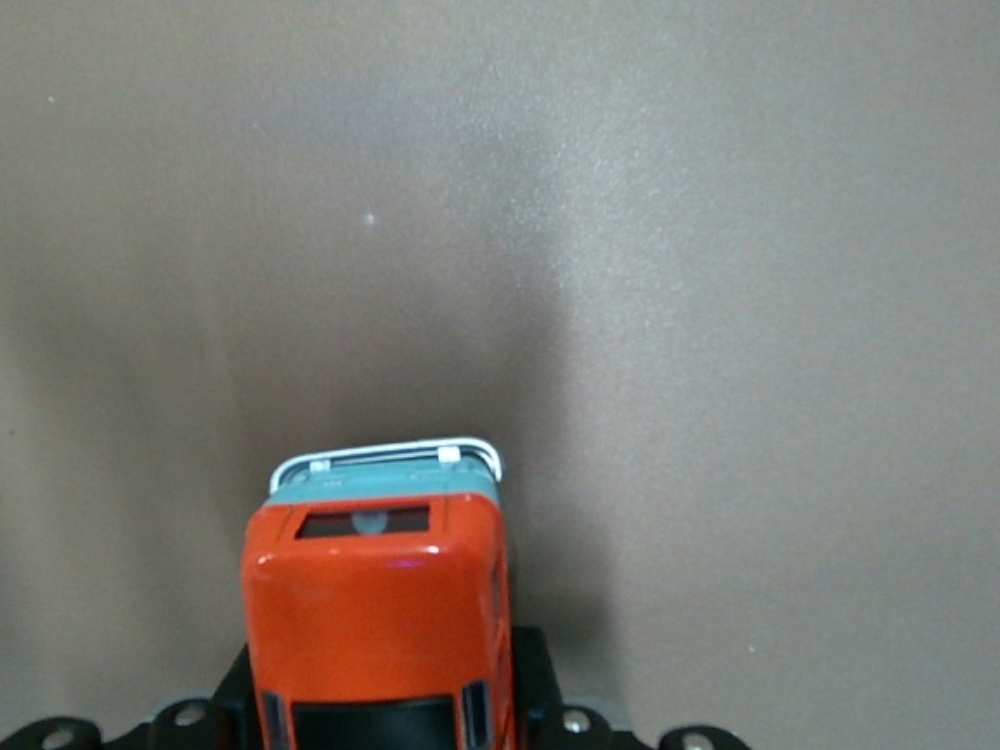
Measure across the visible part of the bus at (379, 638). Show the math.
Physical span ≈ 4.5 cm
Endpoints: (249, 646), (510, 631)
Span in the image = sqrt((510 - 249)^2 + (646 - 631)^2) = 261 px
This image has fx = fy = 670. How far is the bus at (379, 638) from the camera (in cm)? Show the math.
Distance from the camera = focal length * physical span / span in the image = 670 * 4.5 / 261 = 11.6 cm
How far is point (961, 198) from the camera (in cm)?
14.4
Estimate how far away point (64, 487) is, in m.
0.16
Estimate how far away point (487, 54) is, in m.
0.14
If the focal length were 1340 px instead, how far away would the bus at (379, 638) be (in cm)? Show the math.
Distance from the camera = focal length * physical span / span in the image = 1340 * 4.5 / 261 = 23.1 cm
